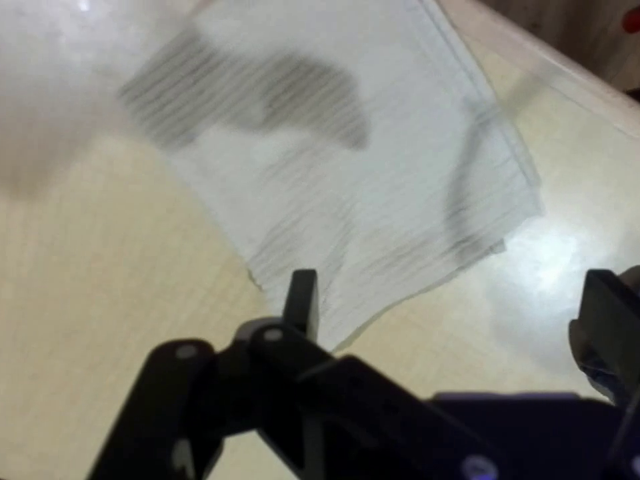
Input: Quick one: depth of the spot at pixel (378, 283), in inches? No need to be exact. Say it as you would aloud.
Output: Thirteen inches.
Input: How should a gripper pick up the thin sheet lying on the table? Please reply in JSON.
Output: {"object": "thin sheet", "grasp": "pinch a corner or a raised edge", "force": "gentle", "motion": "lift slowly so it doesn't snag or tear"}
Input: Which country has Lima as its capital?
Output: Peru
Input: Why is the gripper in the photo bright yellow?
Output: The gripper isn't yellow; it's black.
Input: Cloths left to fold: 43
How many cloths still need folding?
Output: 43 cloths
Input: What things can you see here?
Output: I can see a pale cloth or paper towel on a light tabletop, parts of a black gripper, and a small red thing at the top right edge.
